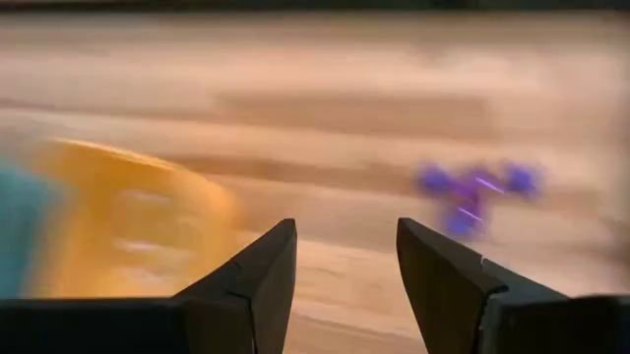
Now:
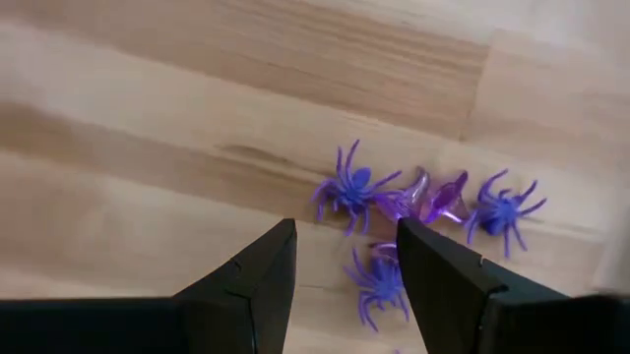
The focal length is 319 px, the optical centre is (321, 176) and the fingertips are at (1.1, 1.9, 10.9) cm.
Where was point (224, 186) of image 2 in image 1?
[365, 183]
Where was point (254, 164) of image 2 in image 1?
[378, 170]
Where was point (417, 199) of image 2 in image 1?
[473, 181]
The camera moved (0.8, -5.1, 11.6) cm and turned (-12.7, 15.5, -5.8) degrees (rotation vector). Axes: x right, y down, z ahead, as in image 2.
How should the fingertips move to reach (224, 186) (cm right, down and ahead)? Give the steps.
In image 1: (365, 183)
Lens distortion: small
With the camera's turn undone = (365, 183) rotated by (12.7, -15.5, 5.8) degrees = (281, 111)
Disparity in y = 111 − 186 = -75 px
Pixels from centre = 111 − 176 = -65 px
Depth = (focal length × move down − pixels from centre × move ahead) ÷ disparity = (319 × (-5.1) − (-65) × 11.6) ÷ (-75) = (-1626.9 − (-754)) ÷ (-75) = -872.9 ÷ (-75) = 11.6 cm
Right of the camera = (x − centre x) × depth ÷ focal length = (224 − 321) × 11.6 ÷ 319 = -3.5 cm
Down from the camera = (y − centre y) × depth ÷ focal length = (186 − 176) × 11.6 ÷ 319 = 0.4 cm
From the fingertips = (right, down, depth) − fingertips = (-3.5, 0.4, 11.6) − (1.1, 1.9, 10.9) = (-4.6, -1.5, 0.7) cm
Would closing now pinch that exact spot? maybe
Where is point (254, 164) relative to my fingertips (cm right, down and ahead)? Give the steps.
In image 1: (378, 170)
Lens distortion: small
With the camera's turn undone = (378, 170) rotated by (12.7, -15.5, 5.8) degrees = (295, 100)
Disparity in y = 100 − 164 = -64 px
Pixels from centre = 100 − 176 = -76 px
Depth = (focal length × move down − pixels from centre × move ahead) ÷ disparity = (319 × (-5.1) − (-76) × 11.6) ÷ (-64) = (-1626.9 − (-881.6)) ÷ (-64) = -745.3 ÷ (-64) = 11.6 cm
Right of the camera = (x − centre x) × depth ÷ focal length = (254 − 321) × 11.6 ÷ 319 = -2.4 cm
Down from the camera = (y − centre y) × depth ÷ focal length = (164 − 176) × 11.6 ÷ 319 = -0.4 cm
From the fingertips = (right, down, depth) − fingertips = (-2.4, -0.4, 11.6) − (1.1, 1.9, 10.9) = (-3.5, -2.3, 0.7) cm
Would closing now pinch that exact spot? no
